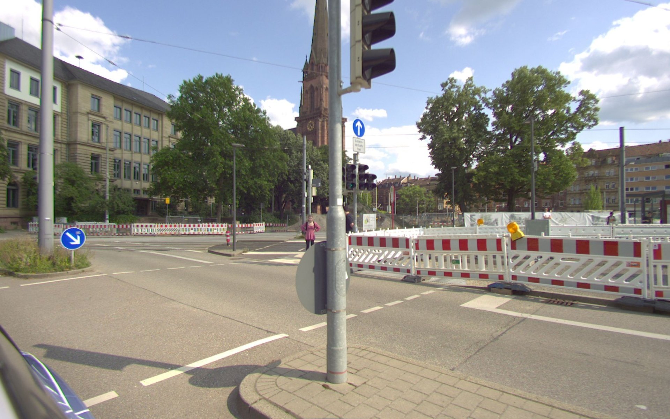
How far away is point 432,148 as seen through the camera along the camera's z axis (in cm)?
4852

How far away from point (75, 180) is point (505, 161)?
167 feet

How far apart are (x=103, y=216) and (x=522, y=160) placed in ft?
183

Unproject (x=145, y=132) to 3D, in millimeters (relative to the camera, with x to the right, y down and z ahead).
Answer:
(-30846, -12236, 58203)

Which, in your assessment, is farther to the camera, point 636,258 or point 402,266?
point 402,266

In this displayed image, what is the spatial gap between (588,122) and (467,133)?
15.0 metres

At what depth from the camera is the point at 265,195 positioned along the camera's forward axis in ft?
164

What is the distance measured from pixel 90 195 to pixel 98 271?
37.8 meters

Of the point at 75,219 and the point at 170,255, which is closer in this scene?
the point at 170,255

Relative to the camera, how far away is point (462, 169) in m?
44.4

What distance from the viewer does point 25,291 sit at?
770 centimetres

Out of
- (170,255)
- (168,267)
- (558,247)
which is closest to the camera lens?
(558,247)

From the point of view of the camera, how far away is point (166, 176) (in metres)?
43.0

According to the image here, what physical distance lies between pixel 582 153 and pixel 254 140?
43.4m

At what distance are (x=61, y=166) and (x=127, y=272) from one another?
47571 mm

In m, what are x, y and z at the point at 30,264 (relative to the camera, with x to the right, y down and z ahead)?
(-8.01, 1.45, 9.30)

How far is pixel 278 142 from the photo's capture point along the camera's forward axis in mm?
55967

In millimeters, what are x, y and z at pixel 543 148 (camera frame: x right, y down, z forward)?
(26112, -7062, 42583)

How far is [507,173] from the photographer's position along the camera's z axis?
153 ft

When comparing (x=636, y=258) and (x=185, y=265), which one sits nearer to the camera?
(x=636, y=258)

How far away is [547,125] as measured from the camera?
48598 millimetres

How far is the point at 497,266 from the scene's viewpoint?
11278 mm

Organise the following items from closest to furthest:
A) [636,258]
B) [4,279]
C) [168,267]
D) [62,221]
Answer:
[636,258] → [4,279] → [168,267] → [62,221]
